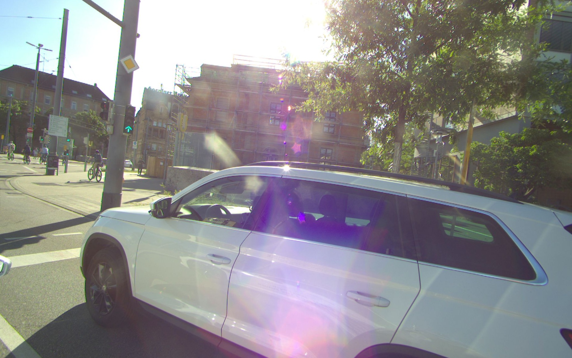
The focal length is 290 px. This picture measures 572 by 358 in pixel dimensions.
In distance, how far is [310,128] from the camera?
3309 centimetres

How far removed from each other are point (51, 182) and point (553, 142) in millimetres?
27914

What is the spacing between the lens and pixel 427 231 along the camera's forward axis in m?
1.65

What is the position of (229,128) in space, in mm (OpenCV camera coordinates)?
(-6414, -6255, 32692)

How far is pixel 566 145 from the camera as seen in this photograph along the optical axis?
16698 mm

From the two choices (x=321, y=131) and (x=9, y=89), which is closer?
(x=321, y=131)

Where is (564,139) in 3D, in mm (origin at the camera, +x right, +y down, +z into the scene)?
(16661, -2752, 17668)

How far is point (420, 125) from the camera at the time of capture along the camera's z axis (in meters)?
4.88

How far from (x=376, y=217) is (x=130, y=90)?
9381 mm

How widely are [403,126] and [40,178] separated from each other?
68.7ft

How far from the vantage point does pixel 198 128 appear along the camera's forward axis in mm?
32833

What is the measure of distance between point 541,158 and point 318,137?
65.4ft

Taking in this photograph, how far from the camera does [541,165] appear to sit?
1696cm

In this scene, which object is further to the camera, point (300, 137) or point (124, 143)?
point (300, 137)

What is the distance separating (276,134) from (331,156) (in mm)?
6265

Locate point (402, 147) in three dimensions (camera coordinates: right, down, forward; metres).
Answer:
(1.81, -0.59, 4.60)

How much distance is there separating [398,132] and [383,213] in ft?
10.3

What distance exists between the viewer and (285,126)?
3236 centimetres

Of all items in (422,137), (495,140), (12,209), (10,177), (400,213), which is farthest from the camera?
(495,140)

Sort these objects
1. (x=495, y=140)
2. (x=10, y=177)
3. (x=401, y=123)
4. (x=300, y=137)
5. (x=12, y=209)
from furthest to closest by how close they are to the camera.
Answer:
(x=300, y=137) > (x=495, y=140) > (x=10, y=177) > (x=12, y=209) > (x=401, y=123)

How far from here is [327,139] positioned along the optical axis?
3301cm

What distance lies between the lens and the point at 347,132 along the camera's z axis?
3299 centimetres

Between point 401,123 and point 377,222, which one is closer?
point 377,222
